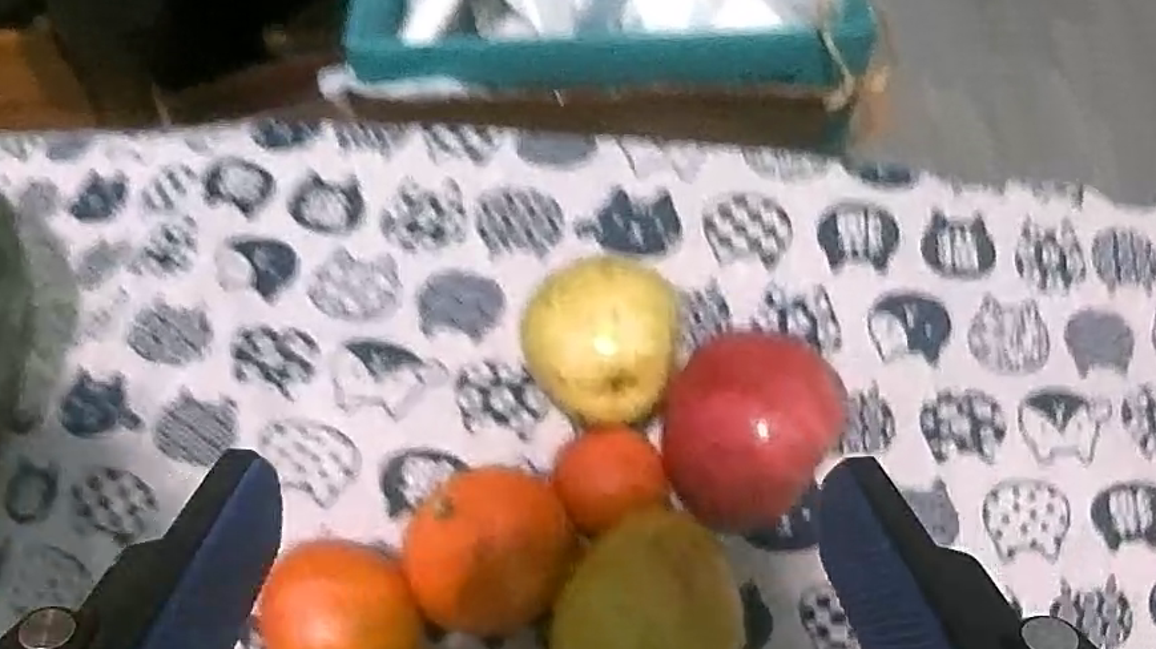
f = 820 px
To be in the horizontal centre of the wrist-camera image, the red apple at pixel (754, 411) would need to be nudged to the left.
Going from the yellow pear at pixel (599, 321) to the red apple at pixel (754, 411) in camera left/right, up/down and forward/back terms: 5 cm right, 3 cm down and 3 cm back.
